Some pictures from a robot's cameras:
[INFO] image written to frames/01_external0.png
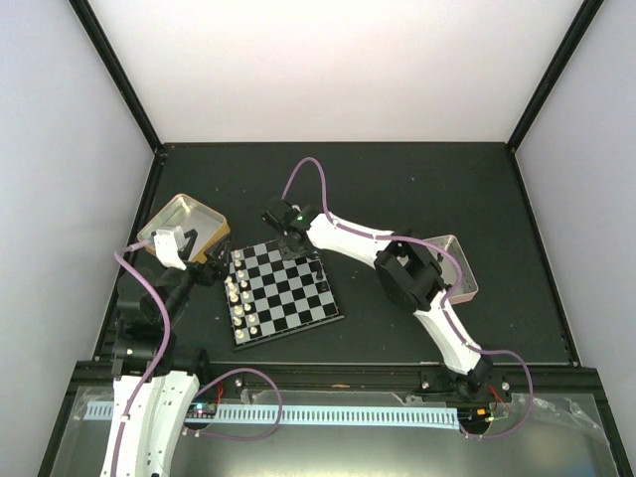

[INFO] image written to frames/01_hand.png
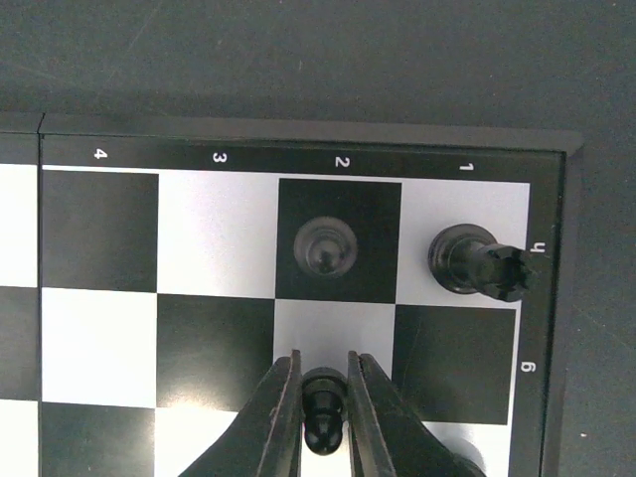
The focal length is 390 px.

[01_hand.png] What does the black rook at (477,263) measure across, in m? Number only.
0.015
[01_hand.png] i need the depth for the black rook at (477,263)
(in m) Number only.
0.077
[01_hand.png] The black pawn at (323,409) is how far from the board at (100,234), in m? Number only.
0.072
